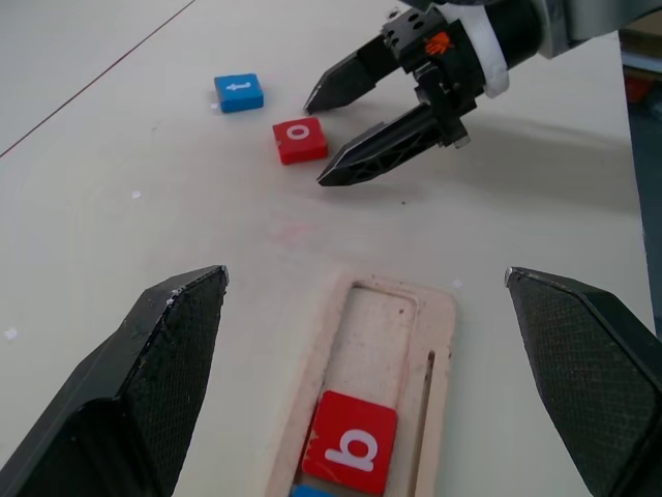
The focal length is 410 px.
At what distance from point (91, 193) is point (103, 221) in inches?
0.98

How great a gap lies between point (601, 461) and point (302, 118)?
0.834ft

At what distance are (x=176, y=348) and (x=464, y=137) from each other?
192 millimetres

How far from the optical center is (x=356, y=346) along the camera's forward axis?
183 millimetres

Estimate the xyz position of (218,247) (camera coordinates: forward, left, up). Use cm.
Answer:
(21.5, 5.9, 0.1)

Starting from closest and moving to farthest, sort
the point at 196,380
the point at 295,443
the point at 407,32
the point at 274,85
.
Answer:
the point at 196,380
the point at 295,443
the point at 407,32
the point at 274,85

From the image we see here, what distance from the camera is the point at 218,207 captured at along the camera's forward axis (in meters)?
0.231

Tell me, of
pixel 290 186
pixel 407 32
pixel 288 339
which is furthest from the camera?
pixel 290 186

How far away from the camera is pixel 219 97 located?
27.7cm

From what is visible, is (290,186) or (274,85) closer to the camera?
(290,186)

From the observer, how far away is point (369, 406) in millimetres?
159

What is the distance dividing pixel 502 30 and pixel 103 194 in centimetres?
23.2

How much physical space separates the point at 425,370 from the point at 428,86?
0.446 feet

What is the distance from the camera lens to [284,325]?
0.190 metres

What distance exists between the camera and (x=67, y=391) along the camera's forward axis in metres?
0.058

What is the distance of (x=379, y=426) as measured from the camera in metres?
0.155

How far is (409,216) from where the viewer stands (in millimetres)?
230

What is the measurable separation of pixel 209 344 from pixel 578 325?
0.242 ft

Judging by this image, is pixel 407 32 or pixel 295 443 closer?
pixel 295 443

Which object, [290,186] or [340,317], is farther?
[290,186]

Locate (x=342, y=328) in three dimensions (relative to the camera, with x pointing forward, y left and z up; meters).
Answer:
(0.188, -0.006, -0.036)

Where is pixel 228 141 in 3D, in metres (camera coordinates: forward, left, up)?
(0.263, 0.066, 0.070)

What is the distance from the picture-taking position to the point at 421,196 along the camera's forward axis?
0.784ft
